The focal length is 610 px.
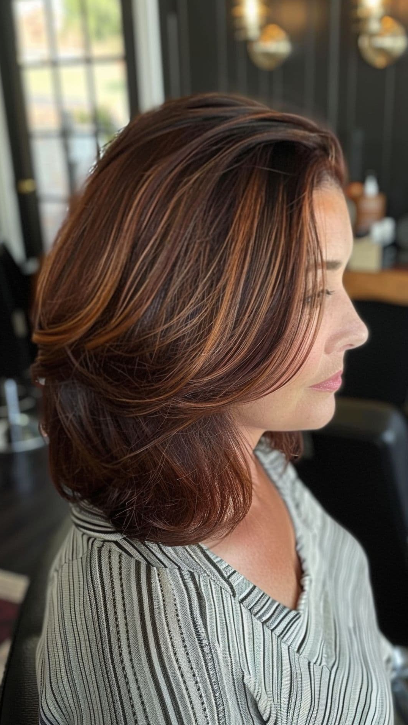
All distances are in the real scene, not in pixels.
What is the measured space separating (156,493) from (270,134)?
386 mm

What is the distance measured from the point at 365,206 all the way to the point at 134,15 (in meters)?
1.80

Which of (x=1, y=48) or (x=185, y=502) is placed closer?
(x=185, y=502)

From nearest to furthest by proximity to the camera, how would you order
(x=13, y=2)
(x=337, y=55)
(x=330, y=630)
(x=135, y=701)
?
1. (x=135, y=701)
2. (x=330, y=630)
3. (x=337, y=55)
4. (x=13, y=2)

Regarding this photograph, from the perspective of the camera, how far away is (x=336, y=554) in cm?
91

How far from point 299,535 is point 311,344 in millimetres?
347

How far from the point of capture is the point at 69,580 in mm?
614

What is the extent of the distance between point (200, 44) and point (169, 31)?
218 millimetres

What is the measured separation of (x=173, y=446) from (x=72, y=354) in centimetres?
14

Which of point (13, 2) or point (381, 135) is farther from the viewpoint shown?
point (13, 2)

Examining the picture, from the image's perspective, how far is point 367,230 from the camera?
2.39m

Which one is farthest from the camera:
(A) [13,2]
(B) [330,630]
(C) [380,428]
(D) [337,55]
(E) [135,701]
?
(A) [13,2]

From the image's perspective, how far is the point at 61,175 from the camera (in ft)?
12.9

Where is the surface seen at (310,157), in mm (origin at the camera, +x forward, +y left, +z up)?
(638, -111, 213)

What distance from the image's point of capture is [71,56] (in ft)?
11.9

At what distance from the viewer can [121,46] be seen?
11.1 ft

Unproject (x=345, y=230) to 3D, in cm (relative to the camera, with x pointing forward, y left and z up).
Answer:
(66, -15, 14)

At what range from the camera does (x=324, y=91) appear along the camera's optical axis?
9.09 ft

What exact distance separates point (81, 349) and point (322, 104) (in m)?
2.55

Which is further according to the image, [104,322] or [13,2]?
[13,2]

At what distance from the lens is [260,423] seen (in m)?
0.68

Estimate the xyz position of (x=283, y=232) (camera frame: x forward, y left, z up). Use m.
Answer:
(0.58, -0.08, 0.12)

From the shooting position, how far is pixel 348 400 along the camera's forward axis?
1.06 meters
